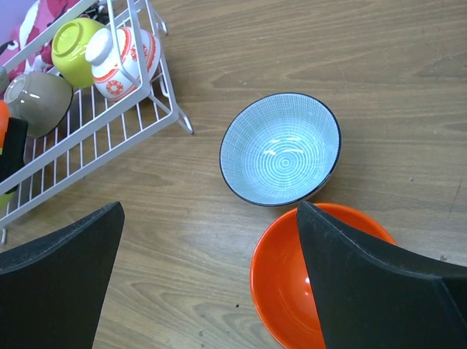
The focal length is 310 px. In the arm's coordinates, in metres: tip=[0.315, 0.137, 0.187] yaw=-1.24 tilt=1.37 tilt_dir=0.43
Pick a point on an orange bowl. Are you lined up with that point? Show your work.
Orange bowl: pixel (279, 283)
Where the gripper would land if it went straight down: (287, 257)
Offset right in the image ≈ -0.009 m
Offset up in the image ≈ -0.020 m
Image right, in the arm's axes = (cos(yaw), sin(yaw)) = (cos(-1.24), sin(-1.24)) = (0.325, -0.946)
Image up, in the arm's axes = (-sin(yaw), cos(yaw)) = (0.946, 0.325)
Move = offset right * image right + offset up * image up = -0.009 * (0.325, -0.946) + (-0.020) * (0.946, 0.325) = (-0.022, 0.002) m
Goal = tip + move = (0.315, 0.137) + (-0.022, 0.002) = (0.293, 0.139) m
Length of the move = sqrt((-0.022)^2 + 0.002^2) = 0.022 m
Lined up (within 0.02 m)? 0.022 >= 0.02, so no
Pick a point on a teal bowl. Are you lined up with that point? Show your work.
Teal bowl: pixel (281, 145)
Where the gripper would land if it went straight down: (287, 257)
Offset right in the image ≈ 0.004 m
Offset up in the image ≈ 0.117 m
Image right, in the arm's axes = (cos(yaw), sin(yaw)) = (cos(-1.24), sin(-1.24)) = (0.325, -0.946)
Image up, in the arm's axes = (-sin(yaw), cos(yaw)) = (0.946, 0.325)
Move = offset right * image right + offset up * image up = 0.004 * (0.325, -0.946) + 0.117 * (0.946, 0.325) = (0.112, 0.034) m
Goal = tip + move = (0.315, 0.137) + (0.112, 0.034) = (0.427, 0.171) m
Length of the move = sqrt(0.112^2 + 0.034^2) = 0.117 m
Lined up (within 0.02 m)? 0.117 >= 0.02, so no
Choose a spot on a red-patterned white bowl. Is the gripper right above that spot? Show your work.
Red-patterned white bowl: pixel (112, 84)
Where the gripper would land if it went straight down: (287, 257)
Offset right in the image ≈ -0.188 m
Offset up in the image ≈ 0.228 m
Image right, in the arm's axes = (cos(yaw), sin(yaw)) = (cos(-1.24), sin(-1.24)) = (0.325, -0.946)
Image up, in the arm's axes = (-sin(yaw), cos(yaw)) = (0.946, 0.325)
Move = offset right * image right + offset up * image up = -0.188 * (0.325, -0.946) + 0.228 * (0.946, 0.325) = (0.155, 0.252) m
Goal = tip + move = (0.315, 0.137) + (0.155, 0.252) = (0.470, 0.389) m
Length of the move = sqrt(0.155^2 + 0.252^2) = 0.296 m
Lined up (within 0.02 m)? 0.296 >= 0.02, so no
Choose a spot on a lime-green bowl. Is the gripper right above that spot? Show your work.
Lime-green bowl: pixel (71, 39)
Where the gripper would land if it went straight down: (287, 257)
Offset right in the image ≈ -0.266 m
Offset up in the image ≈ 0.330 m
Image right, in the arm's axes = (cos(yaw), sin(yaw)) = (cos(-1.24), sin(-1.24)) = (0.325, -0.946)
Image up, in the arm's axes = (-sin(yaw), cos(yaw)) = (0.946, 0.325)
Move = offset right * image right + offset up * image up = -0.266 * (0.325, -0.946) + 0.330 * (0.946, 0.325) = (0.226, 0.359) m
Goal = tip + move = (0.315, 0.137) + (0.226, 0.359) = (0.541, 0.496) m
Length of the move = sqrt(0.226^2 + 0.359^2) = 0.424 m
Lined up (within 0.02 m)? 0.424 >= 0.02, so no
